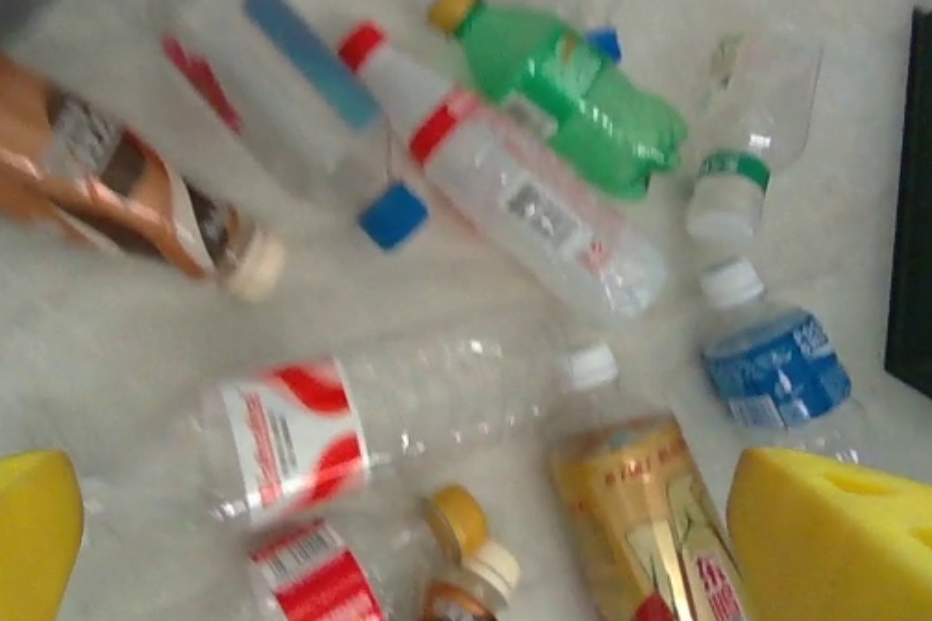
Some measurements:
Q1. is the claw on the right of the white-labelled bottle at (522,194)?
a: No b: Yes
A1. a

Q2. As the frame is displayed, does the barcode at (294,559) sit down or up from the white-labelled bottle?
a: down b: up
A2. a

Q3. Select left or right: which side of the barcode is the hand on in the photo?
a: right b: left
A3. a

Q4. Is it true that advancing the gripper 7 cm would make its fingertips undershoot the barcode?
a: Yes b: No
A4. a

